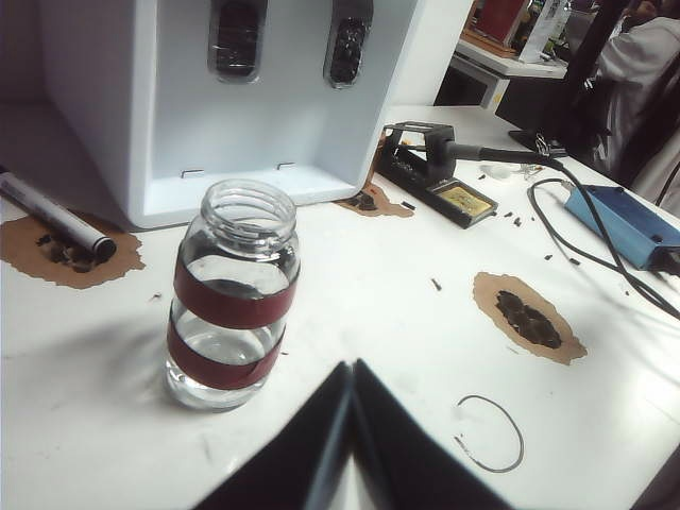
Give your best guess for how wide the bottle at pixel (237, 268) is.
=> Around 6.5 centimeters across.
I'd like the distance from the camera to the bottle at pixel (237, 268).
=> Estimated at 25.5 centimeters.
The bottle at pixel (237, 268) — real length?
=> 14.8 centimeters.
